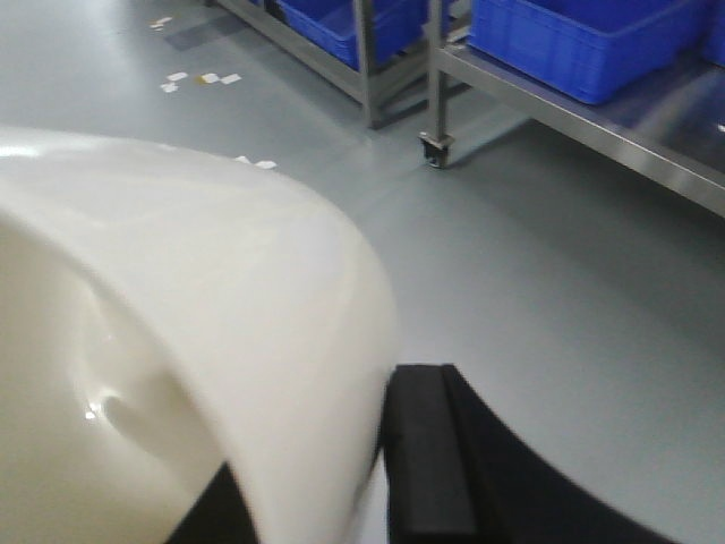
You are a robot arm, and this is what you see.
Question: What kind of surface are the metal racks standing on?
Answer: They are standing on a smooth grey floor.

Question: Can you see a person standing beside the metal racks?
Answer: No, nobody is there.

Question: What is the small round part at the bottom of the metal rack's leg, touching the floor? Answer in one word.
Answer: Caster

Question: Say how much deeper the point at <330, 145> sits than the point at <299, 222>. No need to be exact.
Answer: 165 cm

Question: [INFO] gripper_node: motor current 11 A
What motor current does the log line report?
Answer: The log line reports a motor current of 11 A.

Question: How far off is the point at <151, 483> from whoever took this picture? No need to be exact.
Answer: 19 cm

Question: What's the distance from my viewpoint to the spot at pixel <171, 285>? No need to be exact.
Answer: 10 cm

